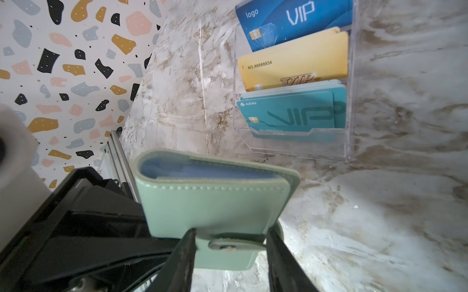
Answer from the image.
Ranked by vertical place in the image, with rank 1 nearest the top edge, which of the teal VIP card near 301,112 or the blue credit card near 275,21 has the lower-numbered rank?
the blue credit card

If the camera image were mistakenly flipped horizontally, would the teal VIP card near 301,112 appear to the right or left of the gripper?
left

